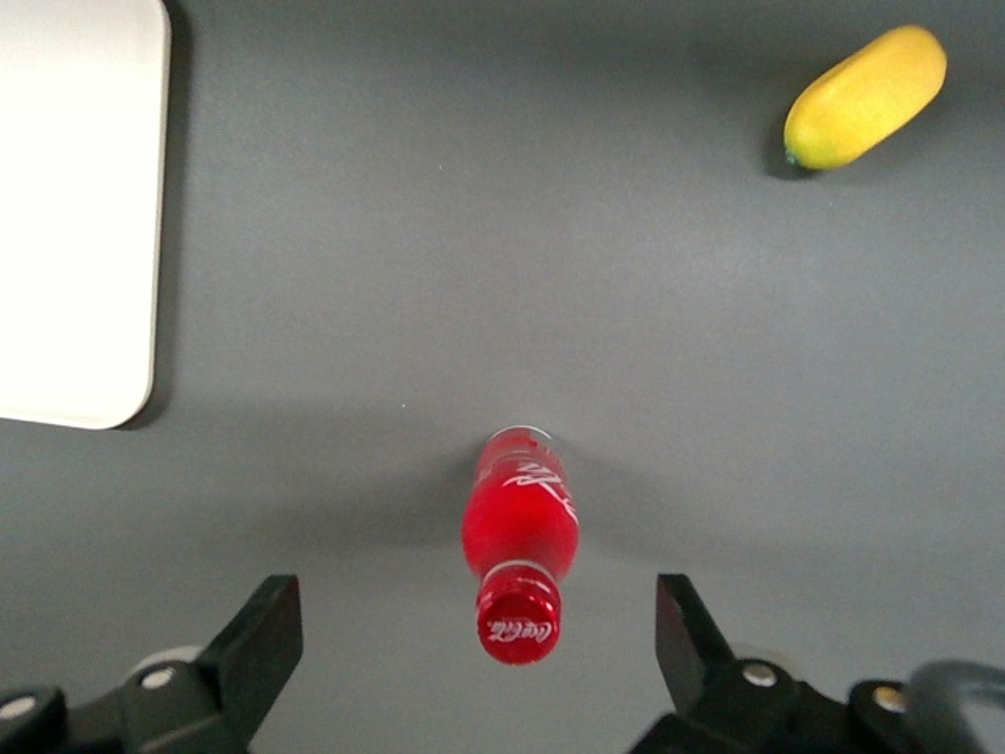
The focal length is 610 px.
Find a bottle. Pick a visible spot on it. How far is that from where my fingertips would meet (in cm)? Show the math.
Where the fingertips would meet: at (471, 585), depth ≈ 15.5 cm
Bottle: at (522, 525), depth ≈ 22.1 cm
Forward = object depth - fingertip depth = 22.1 - 15.5 = 6.6 cm
Right of the fingertips ≈ 1.4 cm
Down from the fingertips ≈ 0.1 cm
Distance = √(forward² + right² + down²) = √(6.6² + 1.4² + 0.1²) = 6.7 cm
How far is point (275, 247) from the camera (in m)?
0.357
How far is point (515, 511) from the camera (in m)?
0.226
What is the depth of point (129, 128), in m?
0.345
